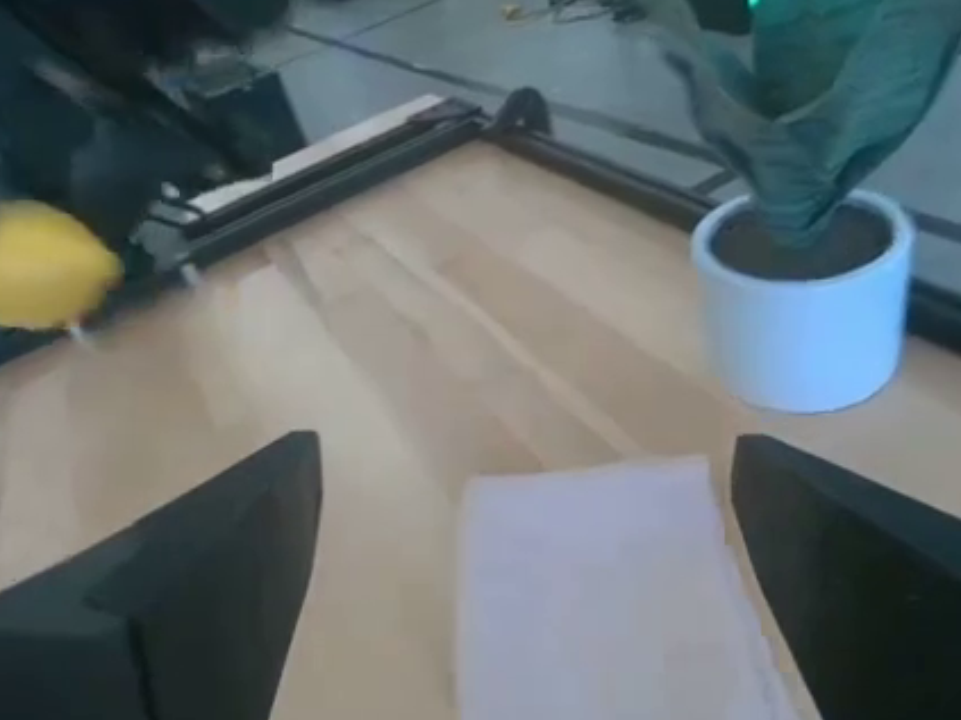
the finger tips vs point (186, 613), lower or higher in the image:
higher
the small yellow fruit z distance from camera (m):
0.251
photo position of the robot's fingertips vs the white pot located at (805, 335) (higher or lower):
lower
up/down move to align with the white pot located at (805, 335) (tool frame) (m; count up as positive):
-0.051
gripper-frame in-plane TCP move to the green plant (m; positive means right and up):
0.107, 0.042
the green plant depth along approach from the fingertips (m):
0.184
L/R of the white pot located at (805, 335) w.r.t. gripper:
right
